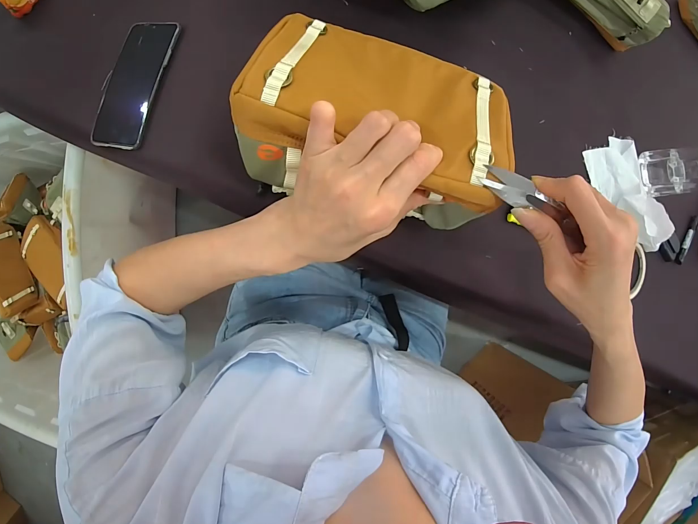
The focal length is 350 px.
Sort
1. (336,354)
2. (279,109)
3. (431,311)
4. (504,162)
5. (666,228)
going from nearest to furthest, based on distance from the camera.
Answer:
(279,109) → (504,162) → (336,354) → (666,228) → (431,311)

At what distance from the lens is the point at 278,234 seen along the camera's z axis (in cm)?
25.4

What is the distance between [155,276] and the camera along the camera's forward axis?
264mm

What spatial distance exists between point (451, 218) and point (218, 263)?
0.651 feet

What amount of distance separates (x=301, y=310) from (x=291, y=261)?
8.97 inches

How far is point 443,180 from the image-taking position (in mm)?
223

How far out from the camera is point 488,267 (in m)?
0.384

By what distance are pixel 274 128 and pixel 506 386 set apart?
1020 mm

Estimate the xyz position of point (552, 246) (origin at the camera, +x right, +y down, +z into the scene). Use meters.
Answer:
(0.138, -0.009, 0.207)

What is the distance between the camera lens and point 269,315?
1.577 ft

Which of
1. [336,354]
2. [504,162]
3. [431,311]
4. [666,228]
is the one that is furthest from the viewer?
[431,311]

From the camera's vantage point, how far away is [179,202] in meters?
1.026

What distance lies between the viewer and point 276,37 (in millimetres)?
214

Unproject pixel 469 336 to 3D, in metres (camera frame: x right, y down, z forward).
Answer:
(0.438, 0.275, 1.200)

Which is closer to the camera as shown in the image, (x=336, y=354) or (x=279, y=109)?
(x=279, y=109)

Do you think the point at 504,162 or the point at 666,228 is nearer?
the point at 504,162

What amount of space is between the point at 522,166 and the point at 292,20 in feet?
1.024

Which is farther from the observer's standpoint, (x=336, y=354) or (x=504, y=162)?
(x=336, y=354)

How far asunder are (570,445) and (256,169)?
40.2 centimetres

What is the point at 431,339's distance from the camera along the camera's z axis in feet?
1.869

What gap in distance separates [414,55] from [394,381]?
10.69 inches

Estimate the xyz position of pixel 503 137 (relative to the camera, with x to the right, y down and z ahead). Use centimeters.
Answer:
(11.6, -9.3, 23.2)

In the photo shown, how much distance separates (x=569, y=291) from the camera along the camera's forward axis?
0.652ft
